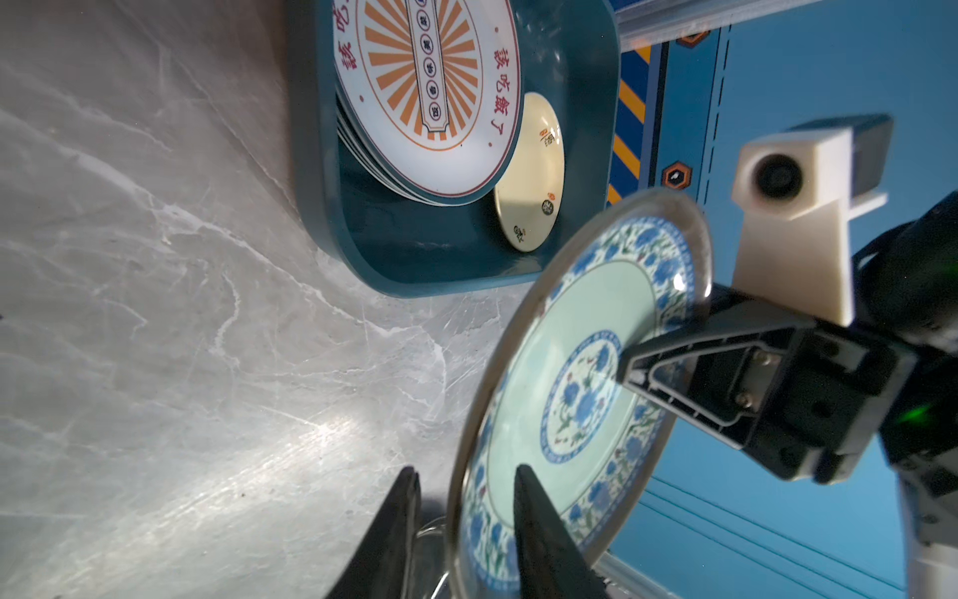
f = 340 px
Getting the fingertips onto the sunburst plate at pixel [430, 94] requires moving 2.2 centimeters to the left, 9.9 centimeters up and 20.7 centimeters forward.
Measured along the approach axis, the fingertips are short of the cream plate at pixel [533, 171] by 34.7 centimeters.
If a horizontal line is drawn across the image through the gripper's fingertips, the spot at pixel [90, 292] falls above it.
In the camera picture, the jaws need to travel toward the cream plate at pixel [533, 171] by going up.
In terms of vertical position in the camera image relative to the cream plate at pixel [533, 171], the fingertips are further down.
